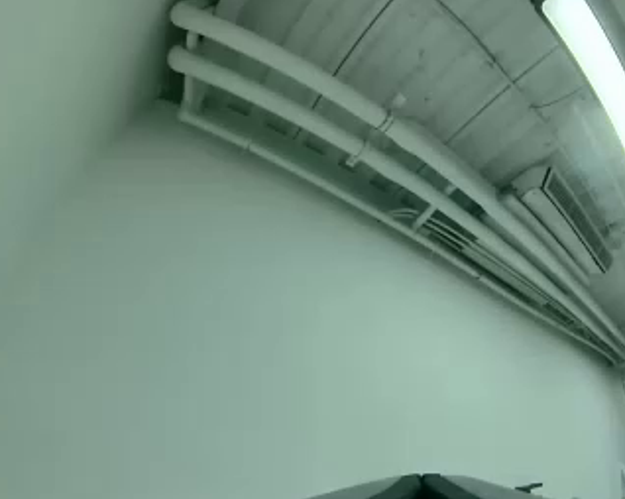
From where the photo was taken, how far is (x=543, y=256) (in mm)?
1653

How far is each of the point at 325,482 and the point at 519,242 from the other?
72.08 inches

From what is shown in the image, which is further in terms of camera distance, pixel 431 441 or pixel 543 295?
pixel 543 295

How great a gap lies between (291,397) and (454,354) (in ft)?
3.190

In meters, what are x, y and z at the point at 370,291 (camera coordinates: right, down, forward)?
(0.269, 0.196, 1.401)

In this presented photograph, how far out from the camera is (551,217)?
1.561 meters

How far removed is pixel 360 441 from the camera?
3.023 feet

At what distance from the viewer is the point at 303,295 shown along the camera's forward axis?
1227 mm

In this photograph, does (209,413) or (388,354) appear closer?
(209,413)

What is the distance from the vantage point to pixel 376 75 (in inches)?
59.98

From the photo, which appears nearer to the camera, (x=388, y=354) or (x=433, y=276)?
(x=388, y=354)

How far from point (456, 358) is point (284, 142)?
1590 millimetres

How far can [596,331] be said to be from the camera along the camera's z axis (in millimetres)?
2153

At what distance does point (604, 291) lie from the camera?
2.202 m

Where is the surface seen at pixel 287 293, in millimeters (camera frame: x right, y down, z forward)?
(-99, 169, 1198)

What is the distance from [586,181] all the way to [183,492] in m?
2.698

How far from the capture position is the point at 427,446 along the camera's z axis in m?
0.996

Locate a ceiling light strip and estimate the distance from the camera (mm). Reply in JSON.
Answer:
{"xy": [598, 81], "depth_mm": 925}
